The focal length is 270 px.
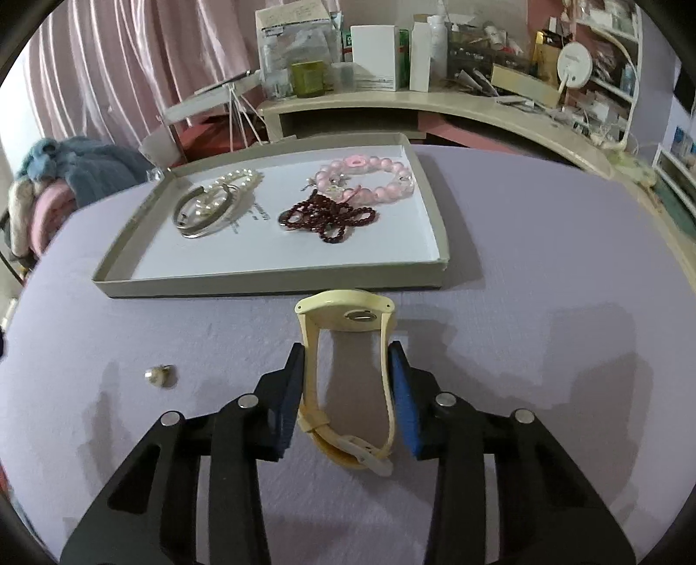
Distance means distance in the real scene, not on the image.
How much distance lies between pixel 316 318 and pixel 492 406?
0.342ft

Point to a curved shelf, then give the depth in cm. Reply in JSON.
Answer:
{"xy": [392, 98], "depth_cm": 50.5}

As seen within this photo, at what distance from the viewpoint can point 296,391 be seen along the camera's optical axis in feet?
0.309

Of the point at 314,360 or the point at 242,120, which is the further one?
the point at 242,120

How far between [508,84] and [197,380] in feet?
3.039

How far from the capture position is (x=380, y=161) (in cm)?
25.0

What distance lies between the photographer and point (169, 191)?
275 millimetres

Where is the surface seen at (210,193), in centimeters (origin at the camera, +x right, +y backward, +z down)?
(-15.2, -25.8, -9.9)

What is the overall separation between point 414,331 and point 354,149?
21.6 centimetres

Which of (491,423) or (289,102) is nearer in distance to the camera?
(491,423)

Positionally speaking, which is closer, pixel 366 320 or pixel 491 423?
pixel 491 423

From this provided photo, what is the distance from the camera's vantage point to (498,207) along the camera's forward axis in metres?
0.210

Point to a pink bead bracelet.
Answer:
[370,178]

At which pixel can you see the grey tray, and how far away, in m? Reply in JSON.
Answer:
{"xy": [270, 285], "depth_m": 0.160}

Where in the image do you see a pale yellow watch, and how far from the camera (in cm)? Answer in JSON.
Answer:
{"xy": [346, 313], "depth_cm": 12.9}

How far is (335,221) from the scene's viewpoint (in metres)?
0.203

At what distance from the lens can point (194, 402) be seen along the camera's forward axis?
0.129 meters

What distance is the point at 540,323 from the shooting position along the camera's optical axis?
0.139 metres

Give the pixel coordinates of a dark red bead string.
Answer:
(324, 215)

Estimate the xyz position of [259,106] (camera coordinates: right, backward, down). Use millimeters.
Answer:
(-213, -524, -426)

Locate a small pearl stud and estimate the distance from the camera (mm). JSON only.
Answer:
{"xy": [157, 376], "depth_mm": 131}

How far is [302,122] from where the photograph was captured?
585 millimetres

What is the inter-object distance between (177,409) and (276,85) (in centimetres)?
68.3
